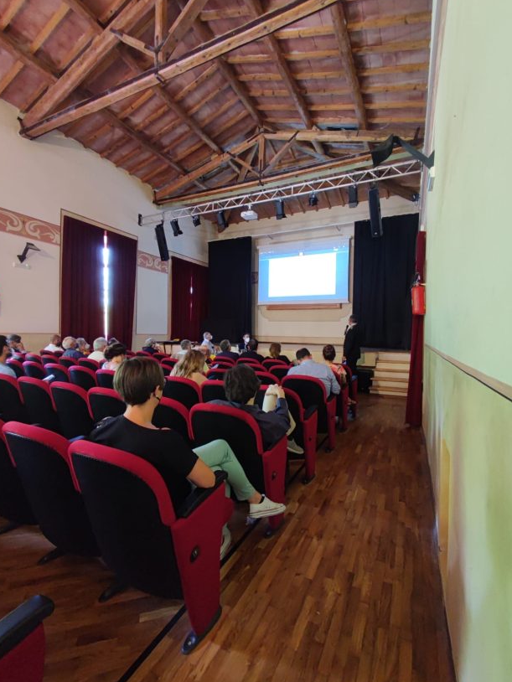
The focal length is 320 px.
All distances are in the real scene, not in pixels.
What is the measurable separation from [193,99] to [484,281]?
314 inches

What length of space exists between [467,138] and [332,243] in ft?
27.5

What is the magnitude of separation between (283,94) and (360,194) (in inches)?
140

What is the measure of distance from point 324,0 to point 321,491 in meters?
5.42

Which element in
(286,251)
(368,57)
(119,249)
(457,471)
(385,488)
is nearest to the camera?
(457,471)

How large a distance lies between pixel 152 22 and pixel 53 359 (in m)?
5.61

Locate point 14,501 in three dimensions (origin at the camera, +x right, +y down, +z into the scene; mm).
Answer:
(-1219, 811, 1592)

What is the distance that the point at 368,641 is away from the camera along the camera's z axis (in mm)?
1280

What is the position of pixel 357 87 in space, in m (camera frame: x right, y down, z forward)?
(1.76, -4.40, 5.59)

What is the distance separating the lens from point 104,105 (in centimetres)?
560

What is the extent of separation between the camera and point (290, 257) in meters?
9.77

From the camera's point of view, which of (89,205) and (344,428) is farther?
(89,205)

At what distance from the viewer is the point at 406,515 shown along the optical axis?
7.12ft

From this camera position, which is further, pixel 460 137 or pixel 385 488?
pixel 385 488

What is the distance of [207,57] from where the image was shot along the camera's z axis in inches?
183

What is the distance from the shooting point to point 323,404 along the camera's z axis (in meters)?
3.15

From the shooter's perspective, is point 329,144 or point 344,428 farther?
point 329,144

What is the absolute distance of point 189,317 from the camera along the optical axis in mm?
11149

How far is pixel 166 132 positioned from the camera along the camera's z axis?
25.2 ft

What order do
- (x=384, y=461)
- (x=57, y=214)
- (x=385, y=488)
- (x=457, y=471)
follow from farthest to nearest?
1. (x=57, y=214)
2. (x=384, y=461)
3. (x=385, y=488)
4. (x=457, y=471)

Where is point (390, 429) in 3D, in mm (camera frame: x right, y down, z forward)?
(1768, 1162, 4177)

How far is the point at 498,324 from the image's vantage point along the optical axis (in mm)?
815

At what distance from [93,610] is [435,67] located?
4.38 meters
